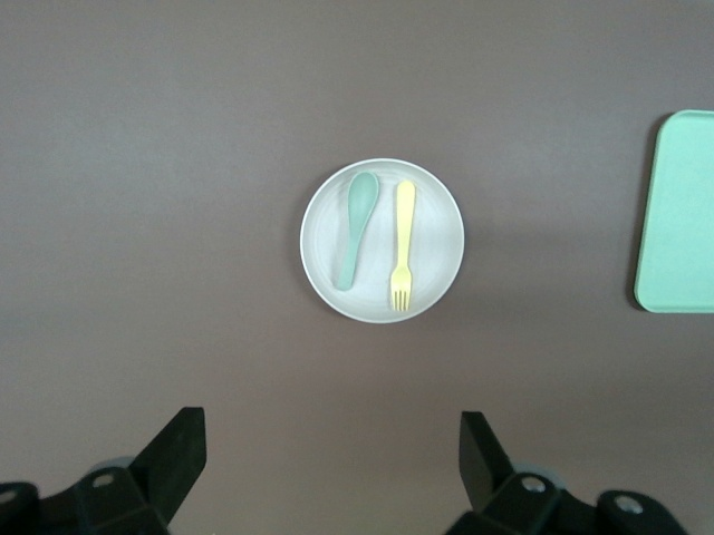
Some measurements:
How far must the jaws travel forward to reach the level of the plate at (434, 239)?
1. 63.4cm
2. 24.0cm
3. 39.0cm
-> 3
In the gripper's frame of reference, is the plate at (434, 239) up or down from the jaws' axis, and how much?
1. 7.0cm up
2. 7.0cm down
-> 1
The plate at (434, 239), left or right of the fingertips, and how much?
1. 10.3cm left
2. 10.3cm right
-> 2
